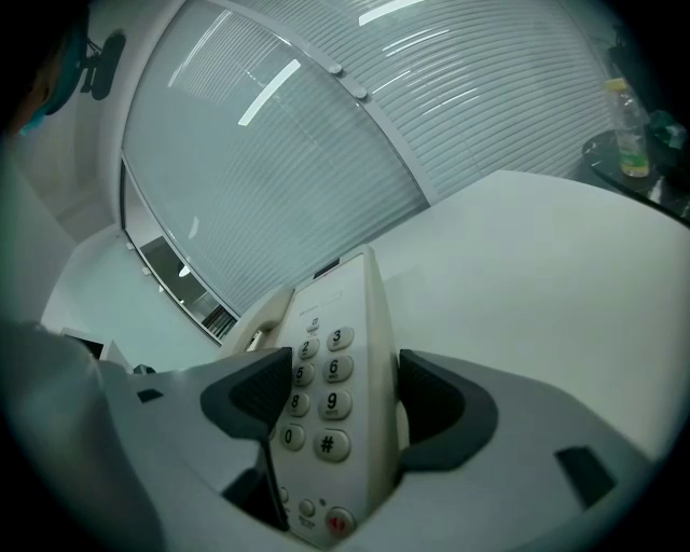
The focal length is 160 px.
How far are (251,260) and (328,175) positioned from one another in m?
0.45

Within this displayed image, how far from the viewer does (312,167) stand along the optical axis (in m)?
0.40

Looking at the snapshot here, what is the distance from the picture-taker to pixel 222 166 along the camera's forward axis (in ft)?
1.39

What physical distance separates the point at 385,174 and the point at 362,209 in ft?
0.38

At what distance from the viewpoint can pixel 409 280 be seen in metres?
0.23

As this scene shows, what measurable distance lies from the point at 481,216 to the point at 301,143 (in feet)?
1.51

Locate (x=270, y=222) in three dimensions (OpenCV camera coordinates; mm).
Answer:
(-257, -173, 513)

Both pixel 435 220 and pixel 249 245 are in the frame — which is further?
pixel 249 245

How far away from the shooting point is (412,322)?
0.580 feet

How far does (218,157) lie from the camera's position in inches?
15.98

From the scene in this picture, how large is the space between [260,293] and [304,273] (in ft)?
0.92

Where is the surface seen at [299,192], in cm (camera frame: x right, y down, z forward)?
(-13.8, -24.1, 44.6)

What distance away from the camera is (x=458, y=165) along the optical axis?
1.054ft

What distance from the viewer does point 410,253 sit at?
0.28m

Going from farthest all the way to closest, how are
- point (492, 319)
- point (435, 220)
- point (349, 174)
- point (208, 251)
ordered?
point (208, 251) > point (349, 174) > point (435, 220) > point (492, 319)

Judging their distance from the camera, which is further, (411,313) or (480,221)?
(480,221)

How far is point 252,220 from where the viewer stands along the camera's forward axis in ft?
1.71

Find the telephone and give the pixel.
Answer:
(329,409)
